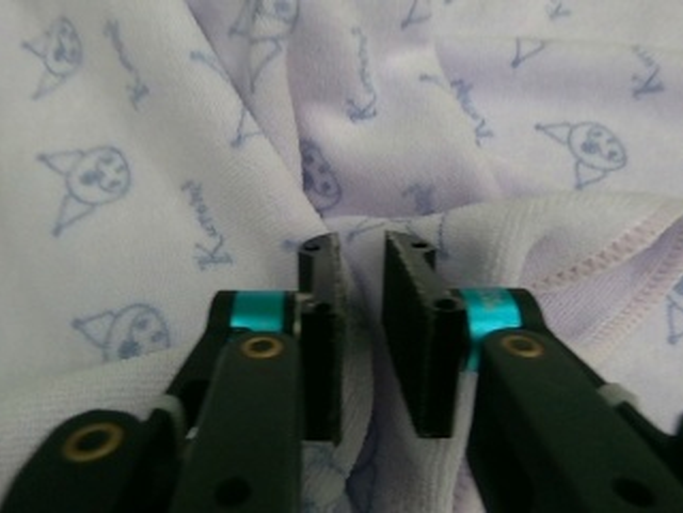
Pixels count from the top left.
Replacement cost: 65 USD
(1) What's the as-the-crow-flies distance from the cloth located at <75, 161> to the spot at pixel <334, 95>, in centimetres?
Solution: 8.0cm
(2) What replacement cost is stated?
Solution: The stated replacement cost is 65 USD.
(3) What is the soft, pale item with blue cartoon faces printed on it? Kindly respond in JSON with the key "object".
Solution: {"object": "patterned cloth"}
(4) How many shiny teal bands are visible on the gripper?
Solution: Two bands
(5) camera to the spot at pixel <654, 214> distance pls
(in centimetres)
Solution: 10.1cm
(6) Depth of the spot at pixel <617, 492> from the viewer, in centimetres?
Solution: 4.9cm
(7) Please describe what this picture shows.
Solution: A black robotic gripper with two open fingers is positioned over a rumpled, pale fabric printed with small blue drawings.
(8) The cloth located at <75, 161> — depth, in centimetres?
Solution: 13.5cm
